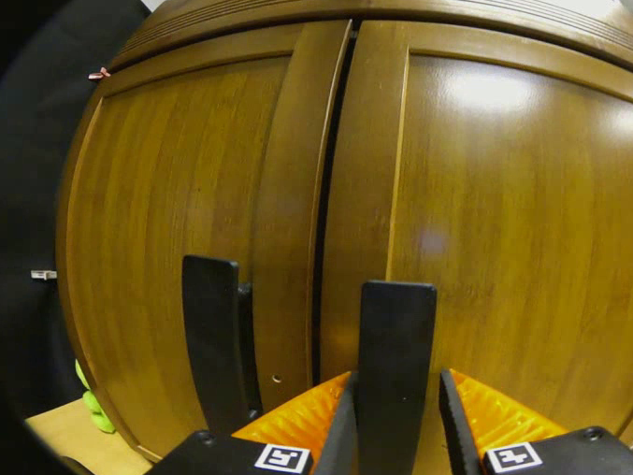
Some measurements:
Input: What is the range offset of the spot at pixel column 609, row 312 behind the spot at pixel column 472, row 410? In cm, please.
Output: About 2.0 cm
Input: What is the range offset of the spot at pixel column 148, row 280 behind the spot at pixel column 536, row 106? In cm, please.
Output: About 6.8 cm
Input: What is the range offset of the spot at pixel column 160, row 239 behind the spot at pixel column 433, row 309? In cm, please.
Output: About 7.2 cm
Input: What's the depth to the spot at pixel column 551, row 72? In cm, please.
Output: About 11.5 cm
Input: How long would a straight line from the spot at pixel column 536, row 106 to the spot at pixel column 609, row 312 be? In cm, please.
Output: About 14.8 cm
Input: Using depth, how far is the spot at pixel column 433, row 309 from the spot at pixel column 472, row 410? In cm, please.
Output: About 5.1 cm
